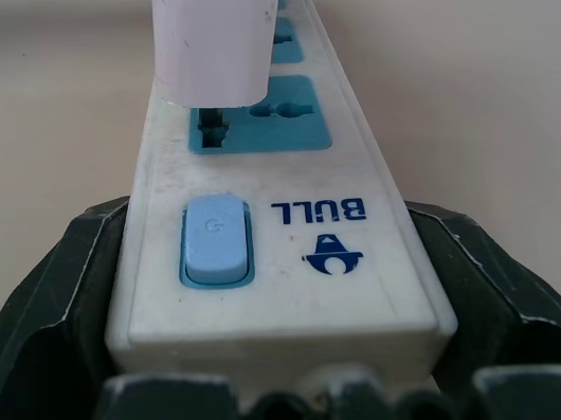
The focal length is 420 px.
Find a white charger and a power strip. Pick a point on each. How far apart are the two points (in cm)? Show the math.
White charger: pixel (213, 6), depth ≈ 6.8 cm
Power strip: pixel (265, 236), depth ≈ 7.5 cm
Offset across the image ≈ 4.0 cm
Depth offset = 7.5 - 6.8 = 0.7 cm
Distance = sqrt(offset across the image^2 + depth offset^2) = sqrt(4.0^2 + 0.7^2) = 4.1 cm
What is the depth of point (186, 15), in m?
0.07
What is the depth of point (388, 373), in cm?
6.9
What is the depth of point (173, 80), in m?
0.08
